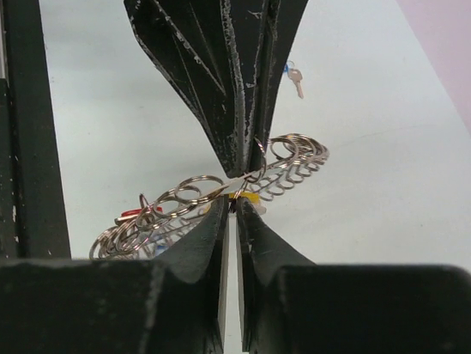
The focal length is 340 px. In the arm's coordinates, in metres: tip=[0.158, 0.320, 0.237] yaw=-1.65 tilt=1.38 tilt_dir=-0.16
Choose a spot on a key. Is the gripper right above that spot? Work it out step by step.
Key: pixel (294, 75)
Spot straight below the gripper: (156, 280)
Error right in the image ≈ 0.182 m
Error up in the image ≈ 0.313 m
Image right, in the arm's axes = (cos(yaw), sin(yaw)) = (cos(-1.65), sin(-1.65)) = (-0.079, -0.997)
Image up, in the arm's axes = (-sin(yaw), cos(yaw)) = (0.997, -0.079)
Move = error right × image right + error up × image up = 0.182 × (-0.079, -0.997) + 0.313 × (0.997, -0.079) = (0.298, -0.206) m
Target = tip + move = (0.158, 0.320) + (0.298, -0.206) = (0.456, 0.114) m
Length of the move = √(0.298² + (-0.206)²) = 0.362 m
Lined up (within 0.02 m)? 0.362 ≥ 0.02, so no
